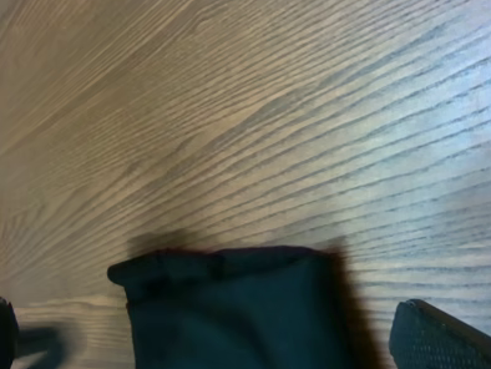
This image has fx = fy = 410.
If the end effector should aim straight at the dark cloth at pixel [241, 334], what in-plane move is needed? right 2 centimetres, then down 14 centimetres
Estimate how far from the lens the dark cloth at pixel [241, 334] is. 27 centimetres
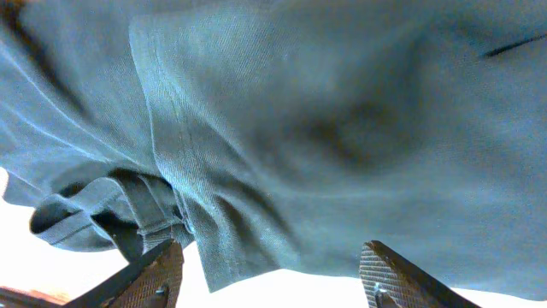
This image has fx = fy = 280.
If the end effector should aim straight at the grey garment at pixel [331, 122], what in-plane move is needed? right 3 centimetres, then up 3 centimetres
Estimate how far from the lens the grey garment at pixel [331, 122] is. 13 centimetres
